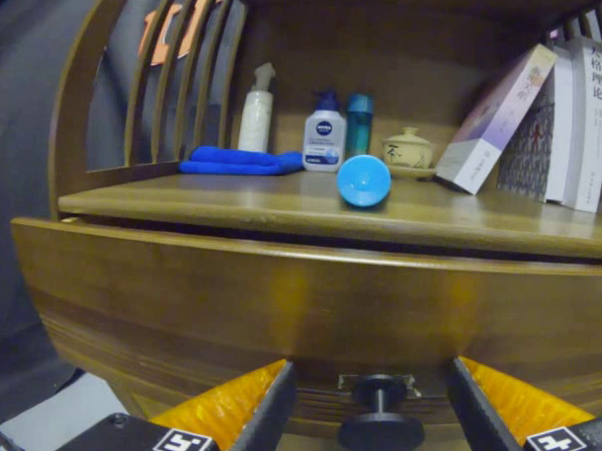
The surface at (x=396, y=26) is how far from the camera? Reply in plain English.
Roughly 17.1 in.
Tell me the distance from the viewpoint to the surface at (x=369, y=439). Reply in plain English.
Depth: 4.0 in.
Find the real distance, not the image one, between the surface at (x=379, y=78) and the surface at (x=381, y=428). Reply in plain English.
It's about 21.1 in.
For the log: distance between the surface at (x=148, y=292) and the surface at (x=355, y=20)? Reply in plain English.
22.0 in
